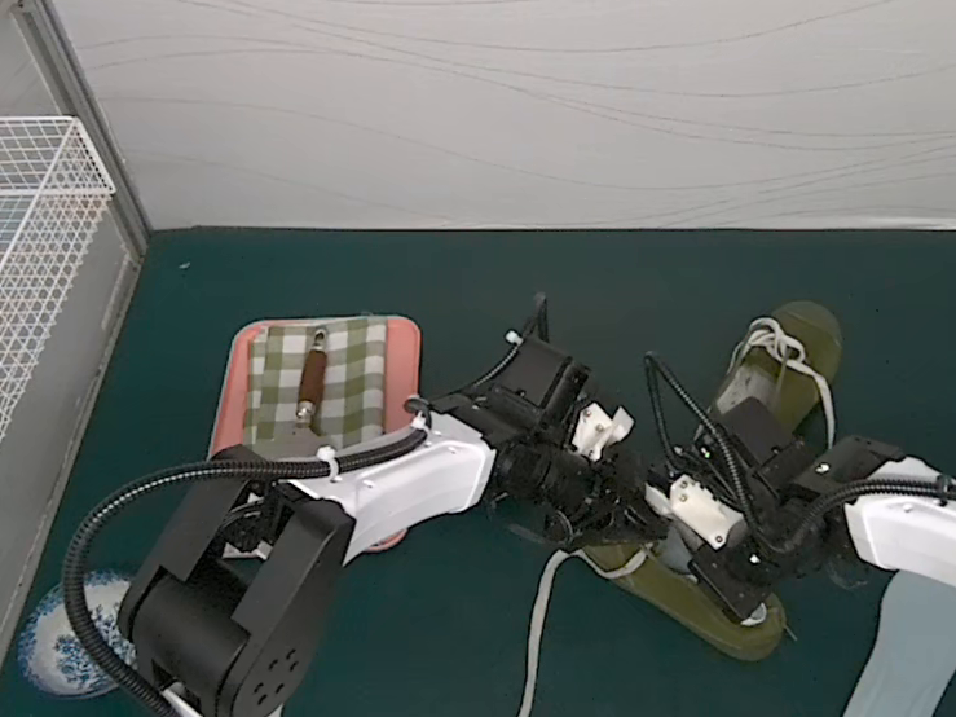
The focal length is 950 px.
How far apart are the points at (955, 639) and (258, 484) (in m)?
0.680
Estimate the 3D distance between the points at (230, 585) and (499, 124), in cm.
74.2
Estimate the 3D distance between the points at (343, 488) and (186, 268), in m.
0.754
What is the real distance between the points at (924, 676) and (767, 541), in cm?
26.5
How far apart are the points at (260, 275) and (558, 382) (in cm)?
59.1
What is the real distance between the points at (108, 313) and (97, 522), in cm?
79.4
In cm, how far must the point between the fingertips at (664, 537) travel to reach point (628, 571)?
4.7
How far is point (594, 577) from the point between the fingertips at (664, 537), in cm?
8.2
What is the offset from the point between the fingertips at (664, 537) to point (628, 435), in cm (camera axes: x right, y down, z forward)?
-3.2, -9.3, 1.6
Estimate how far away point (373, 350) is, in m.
1.104
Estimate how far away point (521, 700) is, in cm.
85.2
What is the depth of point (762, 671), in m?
0.876
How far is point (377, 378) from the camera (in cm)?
107.5
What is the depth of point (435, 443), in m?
0.643
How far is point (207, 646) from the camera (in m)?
0.496
